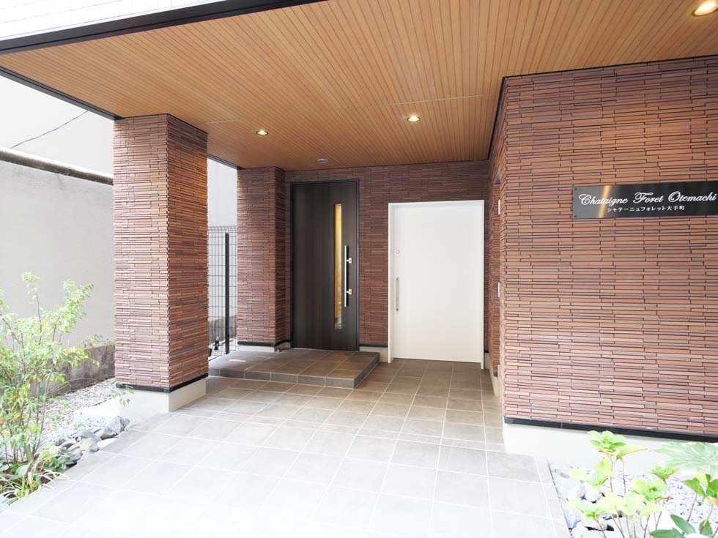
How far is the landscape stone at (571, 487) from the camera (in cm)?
241.9
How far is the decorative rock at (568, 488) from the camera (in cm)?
241.9
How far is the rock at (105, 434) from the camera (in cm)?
314.1
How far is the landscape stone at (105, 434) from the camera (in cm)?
314.1
